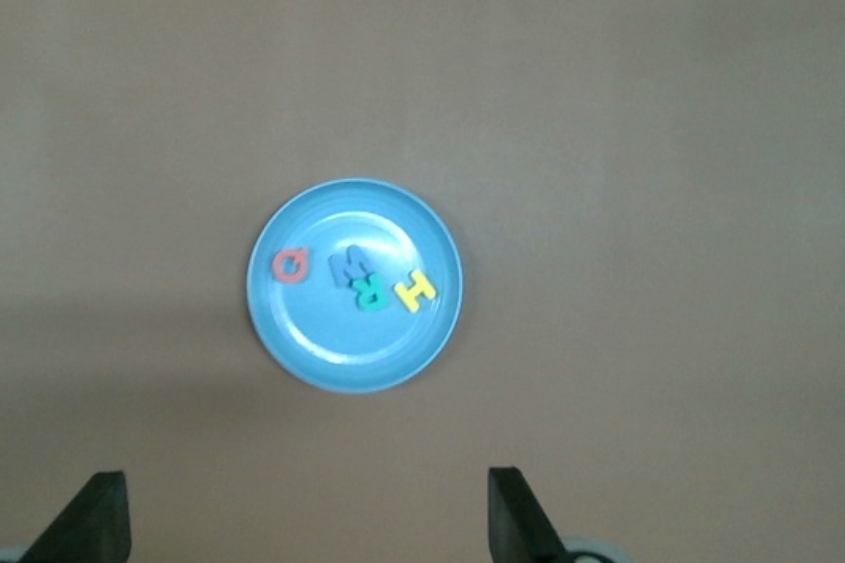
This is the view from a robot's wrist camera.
> Exercise: find the lateral displacement from the fingertips to the whole blue plate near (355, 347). (in millimeters) Tell me briefly.
About 20 mm to the right, I think.
> If the gripper moves 200 mm in the direction it points, is it still short of the whole blue plate, or not? Answer yes or no.
Yes.
